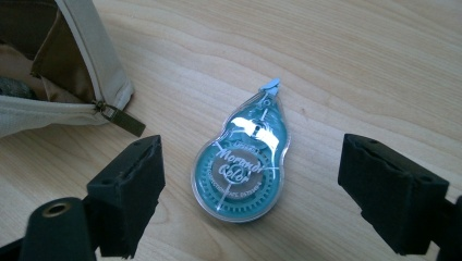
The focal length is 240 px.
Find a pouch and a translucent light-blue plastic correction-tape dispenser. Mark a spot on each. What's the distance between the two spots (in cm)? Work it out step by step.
Pouch: at (67, 86), depth ≈ 12.8 cm
Translucent light-blue plastic correction-tape dispenser: at (238, 171), depth ≈ 12.9 cm
Offset across the image ≈ 10.4 cm
Depth offset = 12.9 − 12.8 = 0.1 cm
Distance = √(offset across the image² + depth offset²) = √(10.4² + 0.1²) = 10.4 cm
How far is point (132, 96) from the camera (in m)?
0.17
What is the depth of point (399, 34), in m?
0.18
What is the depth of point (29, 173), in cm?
15.1
